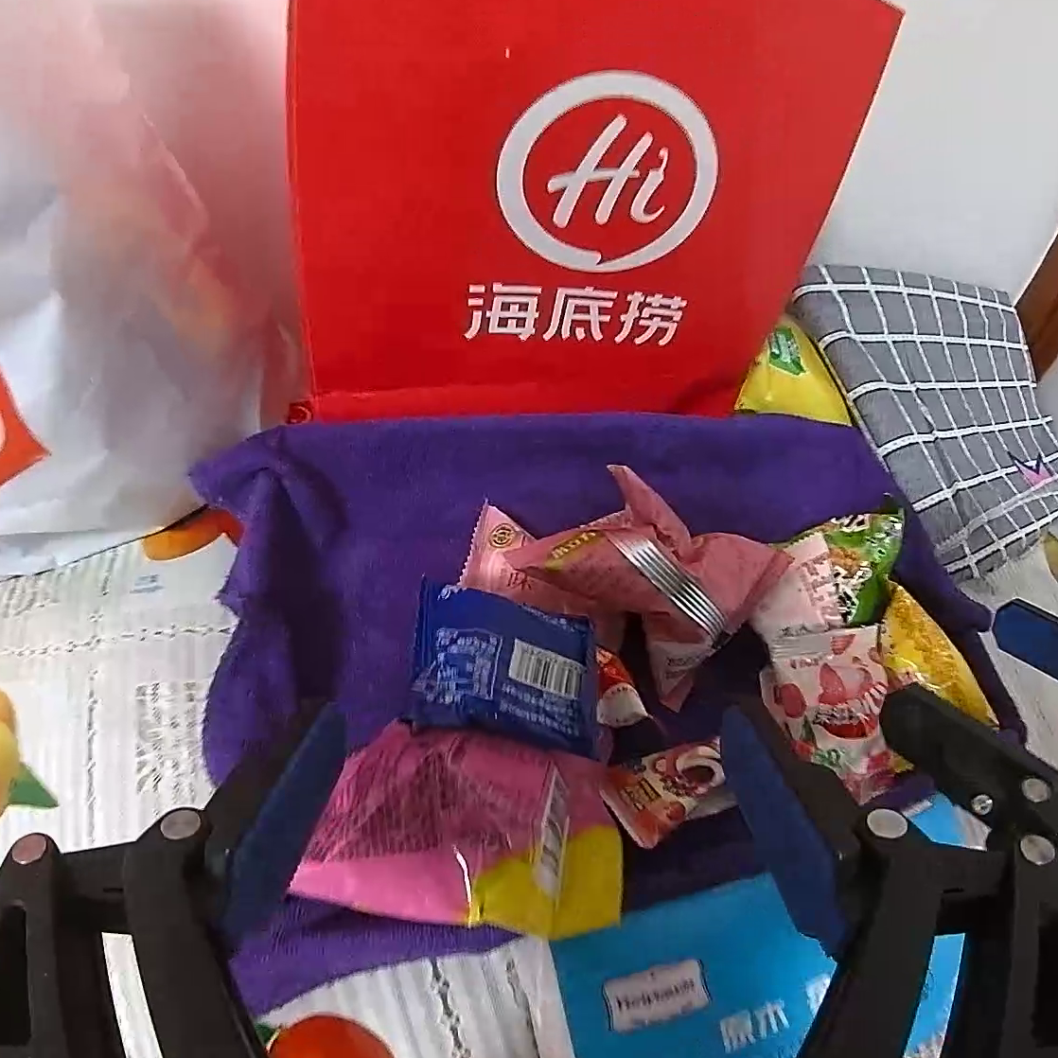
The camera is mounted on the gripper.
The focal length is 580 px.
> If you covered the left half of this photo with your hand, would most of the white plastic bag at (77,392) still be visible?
No
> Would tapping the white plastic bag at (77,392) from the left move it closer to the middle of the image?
Yes
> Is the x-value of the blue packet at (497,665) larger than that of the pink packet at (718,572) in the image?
No
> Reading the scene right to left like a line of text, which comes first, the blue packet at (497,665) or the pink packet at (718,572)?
The pink packet
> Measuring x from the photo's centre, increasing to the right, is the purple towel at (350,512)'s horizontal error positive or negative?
Negative
